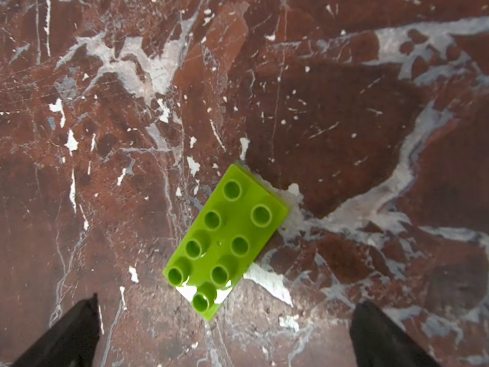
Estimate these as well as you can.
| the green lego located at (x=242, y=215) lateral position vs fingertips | Right by 1.1 centimeters |
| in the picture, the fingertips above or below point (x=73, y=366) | Above |
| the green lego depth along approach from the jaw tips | 4.4 centimeters |
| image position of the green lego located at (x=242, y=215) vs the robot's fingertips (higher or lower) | Higher |
